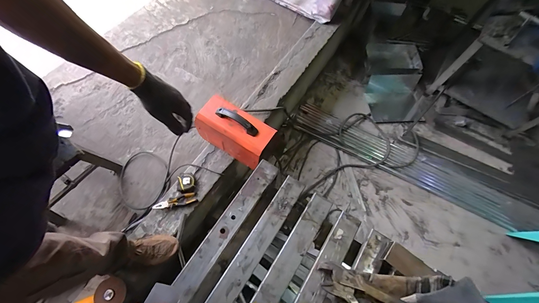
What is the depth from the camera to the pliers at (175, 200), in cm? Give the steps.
Edges: (151, 208), (197, 198)
Physical size parallel to the image plane ≈ 19.6 cm
Apparent size = √((197 - 151)² + (208 - 198)²) = 47 px
Focal length ≈ 260 px
Distance from the camera = focal length · physical size / apparent size = 260 · 19.6 / 47 = 108.4 cm
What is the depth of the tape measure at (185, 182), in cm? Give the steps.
Edges: (186, 172), (186, 191)
Physical size parallel to the image plane ≈ 8.0 cm
Apparent size = 191 - 172 = 19 px
Distance from the camera = focal length · physical size / apparent size = 260 · 8.0 / 19 = 109.5 cm
